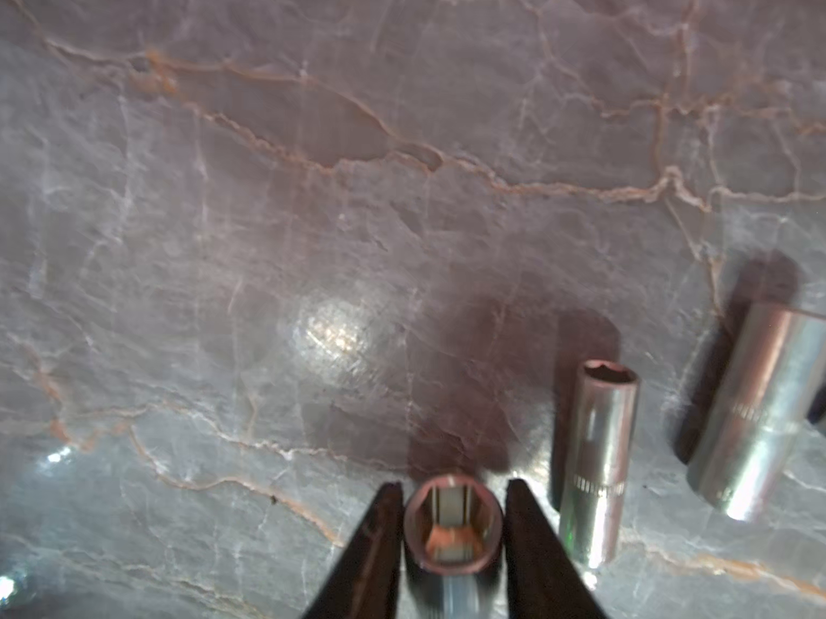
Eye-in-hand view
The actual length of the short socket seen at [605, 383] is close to 5.0 cm.
